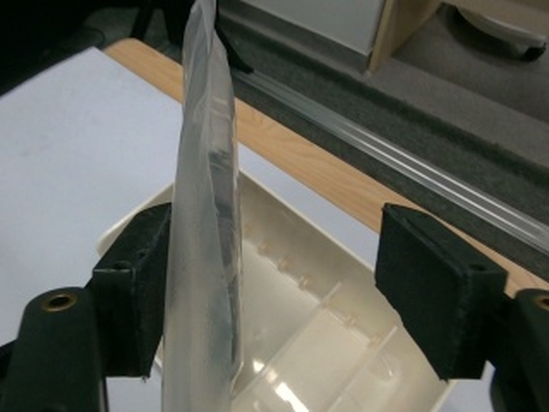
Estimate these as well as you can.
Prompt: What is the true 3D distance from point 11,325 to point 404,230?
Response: approx 36.2 cm

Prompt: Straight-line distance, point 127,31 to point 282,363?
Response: Estimated: 173.1 cm.

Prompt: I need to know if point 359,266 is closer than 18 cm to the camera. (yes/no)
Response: No

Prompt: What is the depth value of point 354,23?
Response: It's 135.8 cm away.

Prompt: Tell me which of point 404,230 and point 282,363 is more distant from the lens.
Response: Point 282,363 sits farther back.

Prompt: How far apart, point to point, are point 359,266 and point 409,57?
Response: approx 146.2 cm

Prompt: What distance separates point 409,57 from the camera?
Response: Around 149.8 cm.

